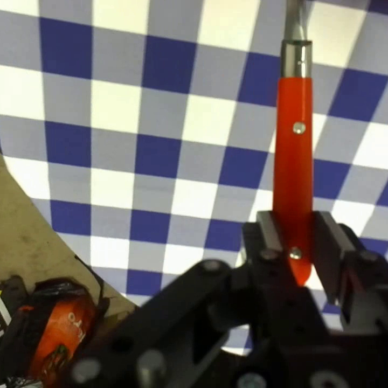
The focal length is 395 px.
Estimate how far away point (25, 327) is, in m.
1.49
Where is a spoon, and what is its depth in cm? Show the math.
Location: (293, 145)
Opposite edges: (275, 141), (312, 142)
Apparent size = sqrt((312 - 275)**2 + (142 - 141)**2) = 37 px
Physical size ~ 1.5 cm
Distance from the camera = focal length * physical size / apparent size = 395 * 1.5 / 37 = 16.0 cm
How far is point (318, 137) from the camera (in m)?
0.36
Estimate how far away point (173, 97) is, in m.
0.34
